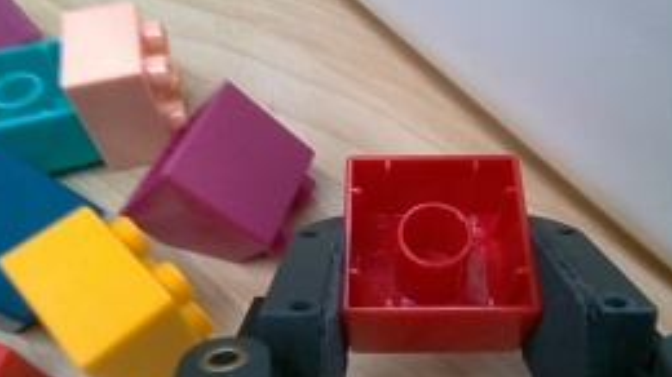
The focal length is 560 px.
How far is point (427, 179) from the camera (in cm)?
10.1
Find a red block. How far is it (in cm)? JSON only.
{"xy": [438, 287], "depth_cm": 9.2}
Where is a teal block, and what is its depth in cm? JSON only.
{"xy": [9, 107], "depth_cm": 14.3}
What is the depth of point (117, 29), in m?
0.145
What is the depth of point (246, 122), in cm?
13.4
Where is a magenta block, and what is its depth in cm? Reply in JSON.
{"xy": [218, 192], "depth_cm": 12.4}
